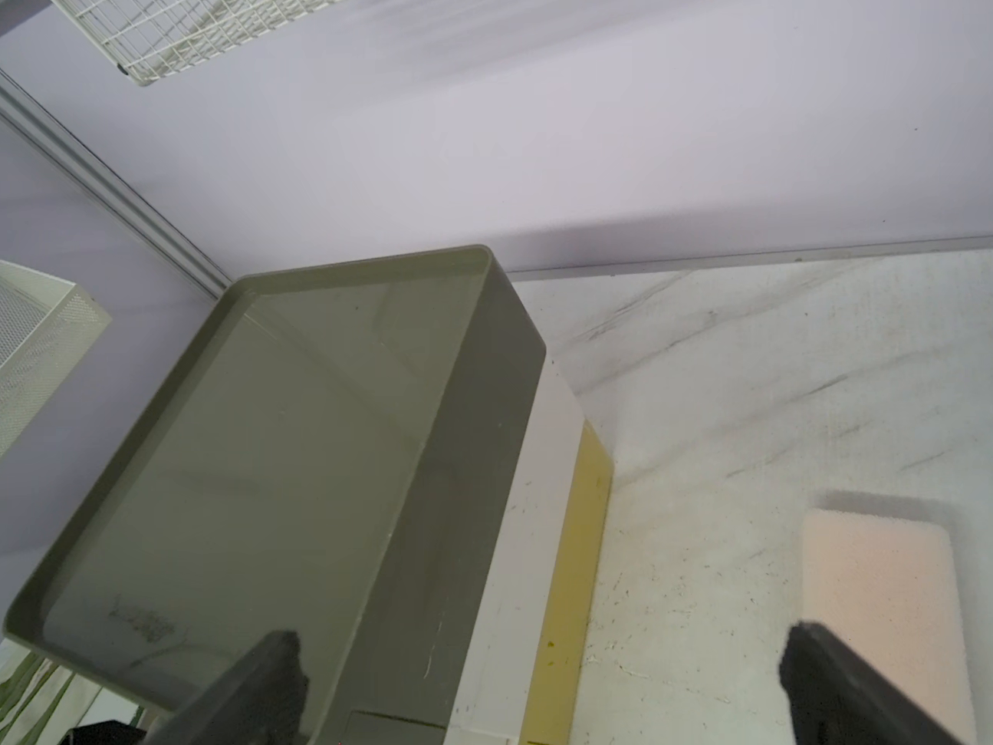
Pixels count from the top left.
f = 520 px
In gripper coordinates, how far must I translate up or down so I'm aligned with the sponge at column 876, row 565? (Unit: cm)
down 13 centimeters
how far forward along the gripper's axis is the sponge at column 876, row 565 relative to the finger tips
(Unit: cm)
15 centimeters
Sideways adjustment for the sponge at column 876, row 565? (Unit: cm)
right 18 centimeters
